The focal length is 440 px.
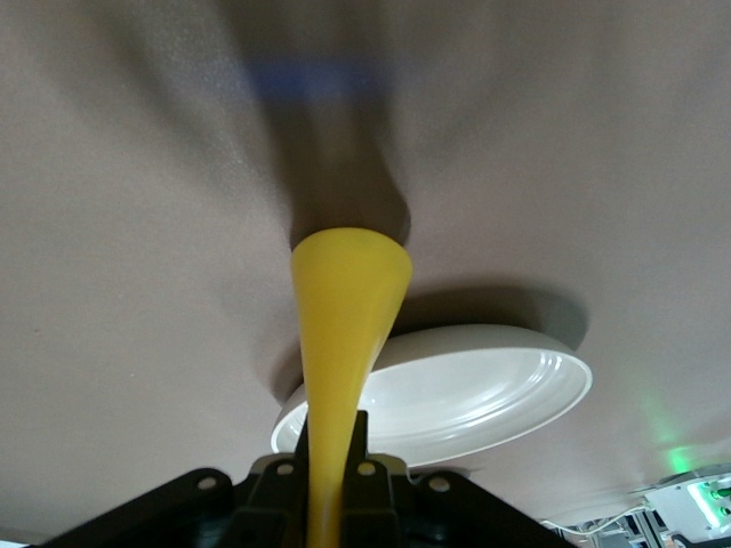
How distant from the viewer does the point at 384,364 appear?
199 mm

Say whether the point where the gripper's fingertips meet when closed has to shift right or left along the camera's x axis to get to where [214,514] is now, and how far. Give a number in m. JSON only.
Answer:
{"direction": "left", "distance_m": 0.026}

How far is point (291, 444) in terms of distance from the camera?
28.1cm

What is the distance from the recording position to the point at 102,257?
0.156 meters

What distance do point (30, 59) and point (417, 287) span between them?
15.2cm

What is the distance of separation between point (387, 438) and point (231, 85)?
0.968ft

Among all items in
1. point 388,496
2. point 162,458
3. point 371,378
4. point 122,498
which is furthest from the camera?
point 122,498

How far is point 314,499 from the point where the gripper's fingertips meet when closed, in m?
0.053

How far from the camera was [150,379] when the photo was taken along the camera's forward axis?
0.231 meters

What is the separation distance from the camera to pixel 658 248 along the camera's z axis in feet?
0.683

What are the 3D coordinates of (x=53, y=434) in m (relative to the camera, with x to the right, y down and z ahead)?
(-0.191, 0.096, 0.266)

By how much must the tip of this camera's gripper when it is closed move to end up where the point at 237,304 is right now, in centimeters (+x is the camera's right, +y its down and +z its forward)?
(-4.6, -4.7, 2.7)

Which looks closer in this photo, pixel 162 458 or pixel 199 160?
pixel 199 160

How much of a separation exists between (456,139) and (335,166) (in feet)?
0.129

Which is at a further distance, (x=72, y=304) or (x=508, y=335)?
(x=508, y=335)

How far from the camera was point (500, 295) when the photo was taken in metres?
0.218

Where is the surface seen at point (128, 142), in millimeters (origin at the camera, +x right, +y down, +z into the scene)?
(-67, -37, 122)

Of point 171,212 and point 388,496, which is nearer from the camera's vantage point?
point 388,496

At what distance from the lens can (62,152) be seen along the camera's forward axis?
0.122 m

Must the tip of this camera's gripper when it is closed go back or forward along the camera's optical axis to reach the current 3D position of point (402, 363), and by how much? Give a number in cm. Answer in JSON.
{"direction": "forward", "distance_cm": 3.4}

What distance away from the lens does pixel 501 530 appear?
0.306 ft

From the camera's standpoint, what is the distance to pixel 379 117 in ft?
0.422

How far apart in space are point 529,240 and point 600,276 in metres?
0.060

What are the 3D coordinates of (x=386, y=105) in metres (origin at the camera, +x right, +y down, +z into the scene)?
(0.005, -0.049, 0.126)

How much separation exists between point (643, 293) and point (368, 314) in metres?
0.181

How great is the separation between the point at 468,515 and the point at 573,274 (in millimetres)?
151

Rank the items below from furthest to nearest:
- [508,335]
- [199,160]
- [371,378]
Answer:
[371,378]
[508,335]
[199,160]
